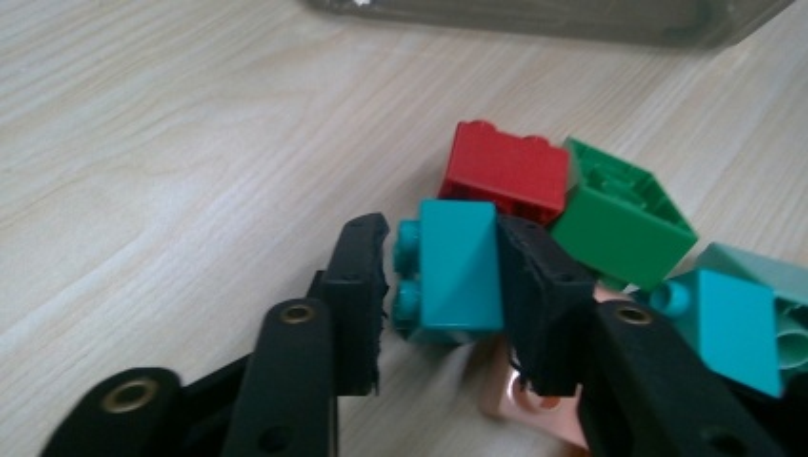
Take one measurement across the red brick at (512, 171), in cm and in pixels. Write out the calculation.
Actual span ≈ 3.1 cm
Opposite edges: (450, 155), (566, 186)
Span in pixels = √((566 - 450)² + (186 - 155)²) = 120 px
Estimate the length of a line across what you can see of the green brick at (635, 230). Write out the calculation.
Actual span ≈ 3.3 cm
Opposite edges: (571, 190), (680, 259)
Span in pixels = √((680 - 571)² + (259 - 190)²) = 129 px
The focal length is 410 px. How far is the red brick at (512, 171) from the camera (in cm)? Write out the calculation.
Depth = focal length × actual span / span in pixels = 410 × 3.1 / 120 = 10.6 cm
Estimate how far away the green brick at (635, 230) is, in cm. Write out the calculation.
Depth = focal length × actual span / span in pixels = 410 × 3.3 / 129 = 10.5 cm
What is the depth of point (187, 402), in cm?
6.1
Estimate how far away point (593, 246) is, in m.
0.108
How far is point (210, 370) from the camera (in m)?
0.111
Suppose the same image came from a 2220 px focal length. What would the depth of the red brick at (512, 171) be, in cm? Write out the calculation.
Depth = focal length × actual span / span in pixels = 2220 × 3.1 / 120 = 57.4 cm
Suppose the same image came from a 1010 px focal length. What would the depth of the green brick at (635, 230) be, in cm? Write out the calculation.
Depth = focal length × actual span / span in pixels = 1010 × 3.3 / 129 = 25.8 cm
